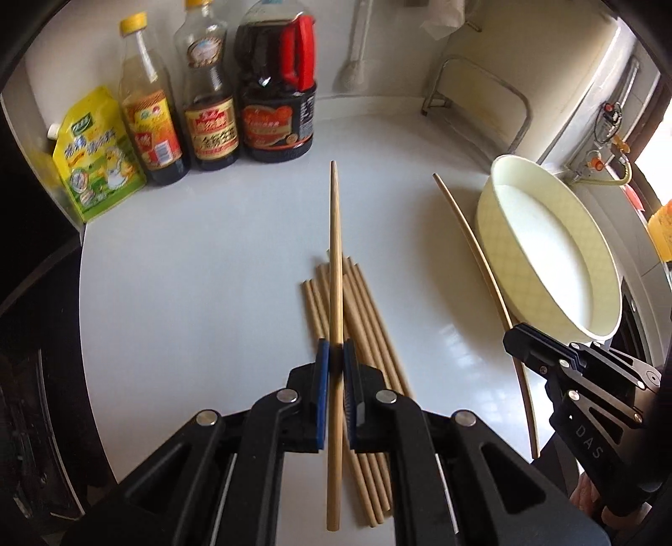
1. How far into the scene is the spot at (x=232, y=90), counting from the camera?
22.5 centimetres from the camera.
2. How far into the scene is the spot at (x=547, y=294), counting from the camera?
17.8 centimetres from the camera.
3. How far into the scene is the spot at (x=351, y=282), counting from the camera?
24.2 centimetres from the camera.
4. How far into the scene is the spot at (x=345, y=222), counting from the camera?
28.1 centimetres from the camera.
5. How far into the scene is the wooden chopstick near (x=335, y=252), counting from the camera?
15.3 centimetres from the camera.
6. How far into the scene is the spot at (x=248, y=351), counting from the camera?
20.8 centimetres from the camera.
